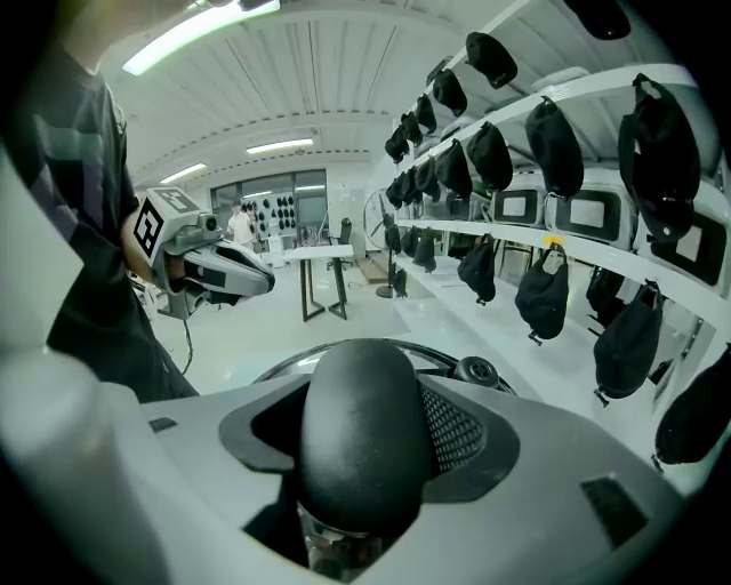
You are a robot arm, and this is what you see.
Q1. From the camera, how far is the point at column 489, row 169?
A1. It's 426 millimetres away.

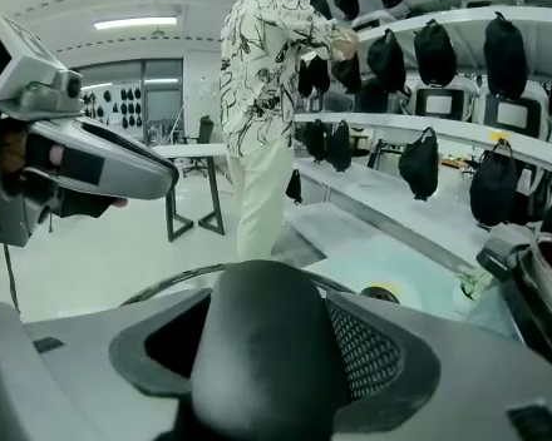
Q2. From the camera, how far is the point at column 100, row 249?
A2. It's 1296 millimetres away.

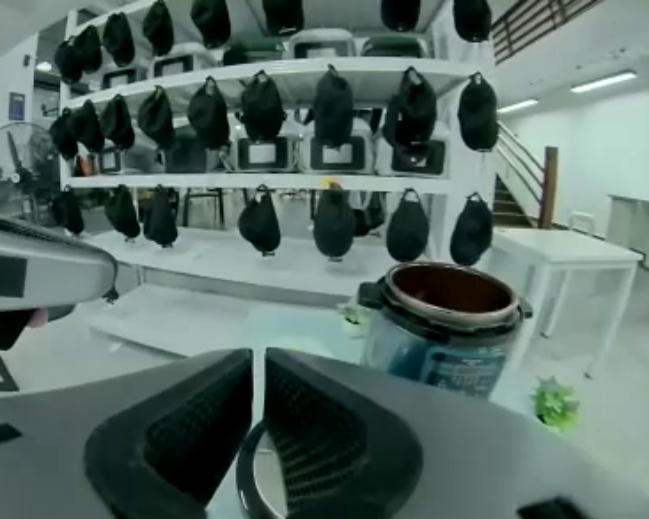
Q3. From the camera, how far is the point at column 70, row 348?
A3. It's 1157 millimetres away.

